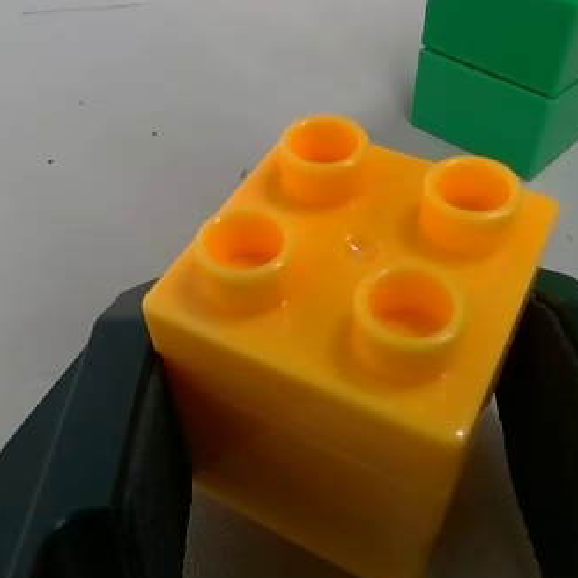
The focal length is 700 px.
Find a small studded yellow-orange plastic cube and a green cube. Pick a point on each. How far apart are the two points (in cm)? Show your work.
Small studded yellow-orange plastic cube: at (333, 321), depth ≈ 6.9 cm
Green cube: at (485, 115), depth ≈ 14.3 cm
Offset in the image plane ≈ 5.1 cm
Depth offset = 14.3 − 6.9 = 7.4 cm
Total distance = √(offset in the image plane² + depth offset²) = √(5.1² + 7.4²) = 9.0 cm
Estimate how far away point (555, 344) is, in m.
0.079
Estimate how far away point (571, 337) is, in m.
0.077
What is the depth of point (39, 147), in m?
0.152
